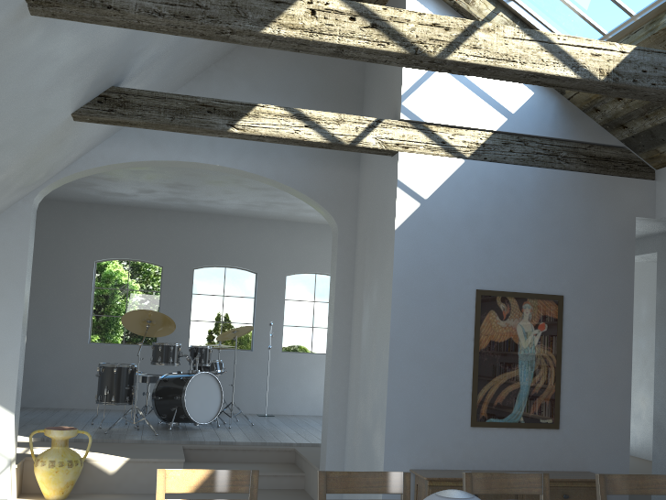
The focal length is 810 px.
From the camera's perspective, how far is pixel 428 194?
20.3ft

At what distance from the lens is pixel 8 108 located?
4.84 meters

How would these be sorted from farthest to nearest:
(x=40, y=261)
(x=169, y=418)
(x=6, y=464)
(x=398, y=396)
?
(x=40, y=261)
(x=169, y=418)
(x=6, y=464)
(x=398, y=396)

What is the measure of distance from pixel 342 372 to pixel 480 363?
1.51 m

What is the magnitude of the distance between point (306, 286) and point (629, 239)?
671 centimetres

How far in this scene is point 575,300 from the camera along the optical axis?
6.35 m

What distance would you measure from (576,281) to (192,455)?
440 cm

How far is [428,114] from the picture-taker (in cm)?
625

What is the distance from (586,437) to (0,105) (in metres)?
4.75

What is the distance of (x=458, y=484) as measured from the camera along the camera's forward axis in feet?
18.6

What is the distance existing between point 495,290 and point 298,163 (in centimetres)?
220

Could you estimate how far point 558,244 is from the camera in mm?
6371

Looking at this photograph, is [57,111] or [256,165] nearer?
[57,111]

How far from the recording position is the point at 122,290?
1200 centimetres

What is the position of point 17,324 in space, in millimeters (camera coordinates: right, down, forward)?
(-2551, 608, 6696)

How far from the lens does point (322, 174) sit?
24.1ft

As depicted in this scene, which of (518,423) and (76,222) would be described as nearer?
(518,423)

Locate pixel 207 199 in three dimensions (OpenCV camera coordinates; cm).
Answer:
(-167, -67, 1096)

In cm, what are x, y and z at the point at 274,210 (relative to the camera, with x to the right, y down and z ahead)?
(-82, -56, 1155)

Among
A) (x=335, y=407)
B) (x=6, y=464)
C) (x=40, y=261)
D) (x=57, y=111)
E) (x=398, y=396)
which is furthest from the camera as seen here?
(x=40, y=261)

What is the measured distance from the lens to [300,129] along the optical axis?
6048 millimetres

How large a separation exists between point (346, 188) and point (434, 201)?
1365mm

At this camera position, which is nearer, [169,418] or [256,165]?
[256,165]
